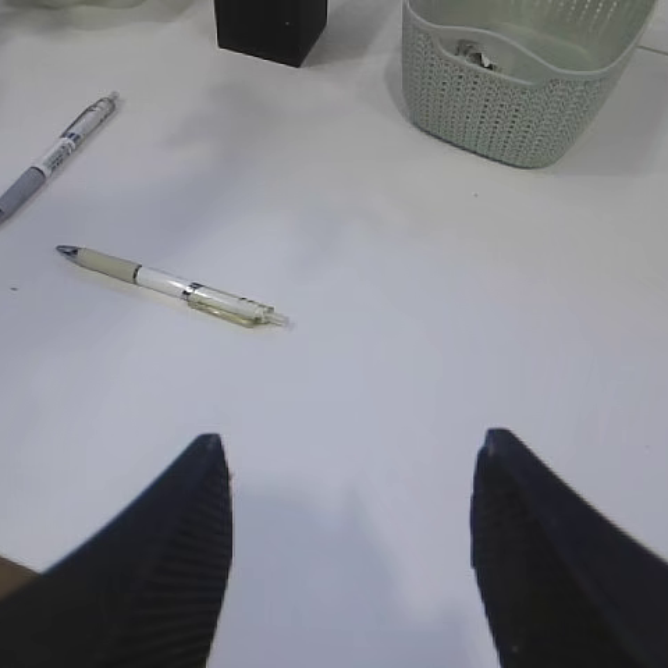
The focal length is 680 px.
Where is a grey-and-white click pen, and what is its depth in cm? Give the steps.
Position in the image: (244, 312)
Edge pixels: (57, 249), (284, 325)
Apparent size = √((284 - 57)² + (325 - 249)²) = 239 px
Actual size ≈ 14.8 cm
Depth = focal length × actual size / apparent size = 680 × 14.8 / 239 = 42.1 cm
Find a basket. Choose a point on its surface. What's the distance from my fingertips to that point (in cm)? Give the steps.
Where the fingertips would meet: at (349, 450), depth ≈ 12.1 cm
Basket: at (507, 77), depth ≈ 43.4 cm
Ahead = object depth - fingertip depth = 43.4 - 12.1 = 31.3 cm
Right of the fingertips ≈ 9.7 cm
Down from the fingertips ≈ -17.1 cm
Total distance = √(ahead² + right² + down²) = √(31.3² + 9.7² + (-17.1)²) = 37.0 cm
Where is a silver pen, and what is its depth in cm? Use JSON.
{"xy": [100, 110], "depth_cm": 49.5}
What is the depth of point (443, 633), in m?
0.310
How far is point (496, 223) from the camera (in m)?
0.467
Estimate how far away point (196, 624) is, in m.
0.096
